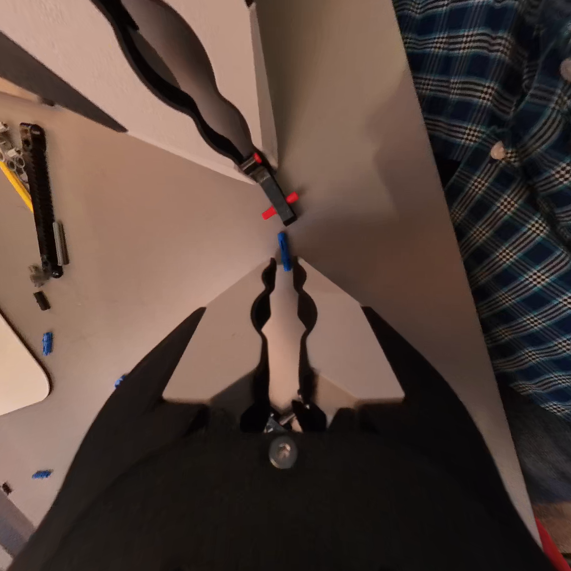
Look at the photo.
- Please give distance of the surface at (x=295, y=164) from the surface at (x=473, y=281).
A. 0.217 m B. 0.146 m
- B.
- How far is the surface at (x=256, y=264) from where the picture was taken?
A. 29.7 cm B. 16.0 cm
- B.
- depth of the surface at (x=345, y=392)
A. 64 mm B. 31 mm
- A.
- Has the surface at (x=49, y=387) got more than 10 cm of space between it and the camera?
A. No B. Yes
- B.
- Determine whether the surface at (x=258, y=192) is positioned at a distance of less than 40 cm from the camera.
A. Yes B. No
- A.
